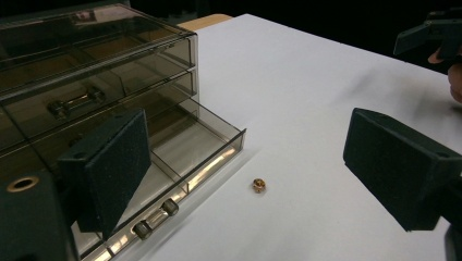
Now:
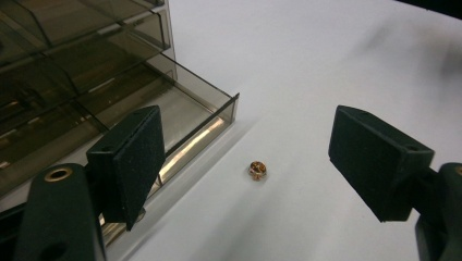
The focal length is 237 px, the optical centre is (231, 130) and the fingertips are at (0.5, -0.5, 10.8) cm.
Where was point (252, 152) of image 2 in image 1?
[255, 172]
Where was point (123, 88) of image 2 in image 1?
[159, 123]
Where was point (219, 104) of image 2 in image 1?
[231, 136]
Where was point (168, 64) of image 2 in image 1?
[194, 106]
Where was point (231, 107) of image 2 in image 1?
[240, 138]
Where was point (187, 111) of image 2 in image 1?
[206, 141]
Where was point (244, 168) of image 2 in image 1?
[248, 183]
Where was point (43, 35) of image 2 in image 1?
[122, 89]
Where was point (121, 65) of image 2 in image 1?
[163, 107]
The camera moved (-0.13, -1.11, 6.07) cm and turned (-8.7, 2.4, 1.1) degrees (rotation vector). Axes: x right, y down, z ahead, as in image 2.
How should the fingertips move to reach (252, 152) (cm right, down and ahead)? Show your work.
Same point in image 1: (255, 172)
Lens distortion: small
With the camera's turn undone = (255, 172) rotated by (8.7, -2.4, -1.1) degrees = (245, 135)
Parallax in y = 135 - 152 = -17 px
Pixels from centre = 135 - 130 = 5 px
Depth = (focal length · move down - pixels from centre · move ahead) / parallax = (237 · (-1.11) - 5 · 6.07) / (-17) = (-263.07 - 30.35) / (-17) = -293.42 / (-17) = 17.3 cm
Right of the camera = (x - centre x) · depth / focal length = (252 - 231) · 17.3 / 237 = 1.5 cm
Down from the camera = (y - centre y) · depth / focal length = (152 - 130) · 17.3 / 237 = 1.6 cm
Offset = (right, down, depth) - fingertips = (1.5, 1.6, 17.3) - (0.5, -0.5, 10.8) = (1.0, 2.1, 6.5) cm
Between the fingers? no
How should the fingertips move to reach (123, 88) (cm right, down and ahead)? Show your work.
Same point in image 1: (159, 123)
Lens distortion: small
With the camera's turn undone = (159, 123) rotated by (8.7, -2.4, -1.1) degrees = (146, 88)
Parallax in x = 146 - 123 = 23 px
Pixels from centre = 146 - 231 = -85 px
Depth = (focal length · move right - pixels from centre · move ahead) / parallax = (237 · (-0.13) - (-85) · 6.07) / 23 = (-30.81 - (-515.95)) / 23 = 485.14 / 23 = 21.1 cm
Right of the camera = (x - centre x) · depth / focal length = (123 - 231) · 21.1 / 237 = -9.6 cm
Down from the camera = (y - centre y) · depth / focal length = (88 - 130) · 21.1 / 237 = -3.7 cm
Offset = (right, down, depth) - fingertips = (-9.6, -3.7, 21.1) - (0.5, -0.5, 10.8) = (-10.1, -3.2, 10.3) cm
Between the fingers? no
